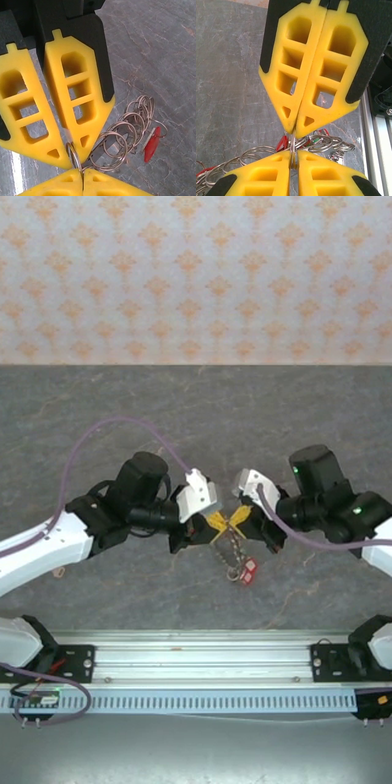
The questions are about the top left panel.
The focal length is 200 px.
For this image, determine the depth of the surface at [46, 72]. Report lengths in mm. Approximately 97 mm.
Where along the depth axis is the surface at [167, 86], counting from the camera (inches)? Approximately 13.1 in.
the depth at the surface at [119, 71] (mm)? Approximately 352 mm.
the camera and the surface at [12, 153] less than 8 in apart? No.
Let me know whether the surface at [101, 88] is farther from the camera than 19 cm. No.
